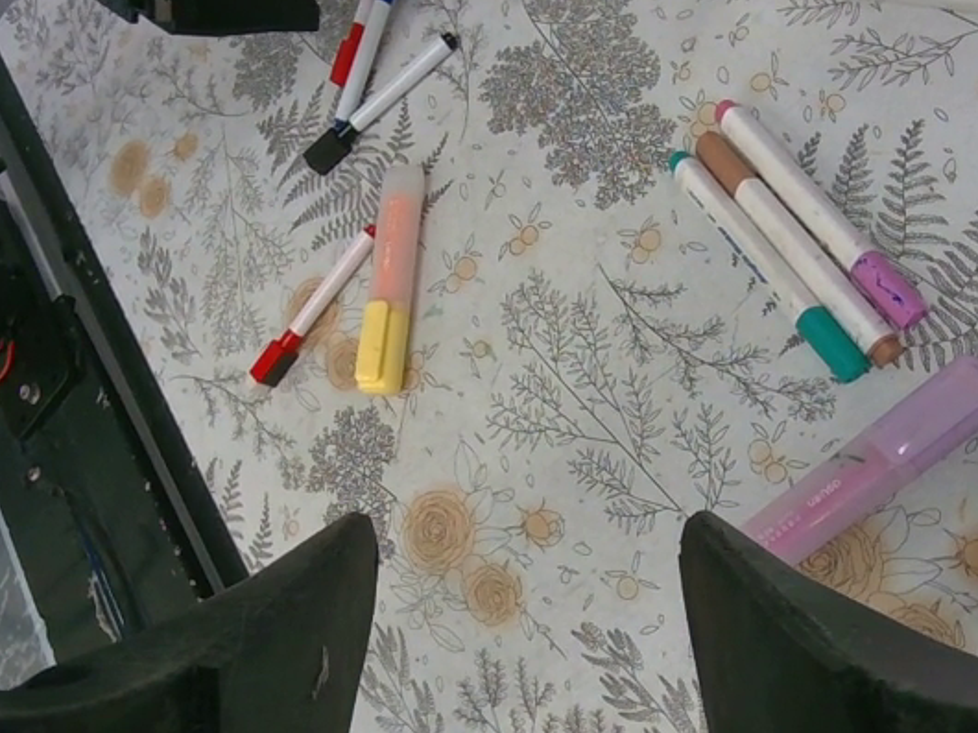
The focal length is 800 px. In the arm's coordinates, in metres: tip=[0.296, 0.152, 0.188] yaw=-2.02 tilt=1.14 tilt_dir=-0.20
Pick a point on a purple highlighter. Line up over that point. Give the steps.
Purple highlighter: at (886, 451)
Spot straight below the gripper: (751, 562)
Error right in the picture ≈ 0.053 m
Error up in the picture ≈ 0.037 m
Picture right, in the arm's axes = (cos(yaw), sin(yaw)) = (cos(-2.02), sin(-2.02)) = (-0.434, -0.901)
Picture up, in the arm's axes = (-sin(yaw), cos(yaw)) = (0.901, -0.434)
Move = error right · picture right + error up · picture up = 0.053 · (-0.434, -0.901) + 0.037 · (0.901, -0.434) = (0.010, -0.064) m
Goal = tip + move = (0.296, 0.152) + (0.010, -0.064) = (0.306, 0.088) m
Length of the move = √(0.010² + (-0.064)²) = 0.065 m
Already lined up (within 0.02 m)? 0.065 ≥ 0.02, so no
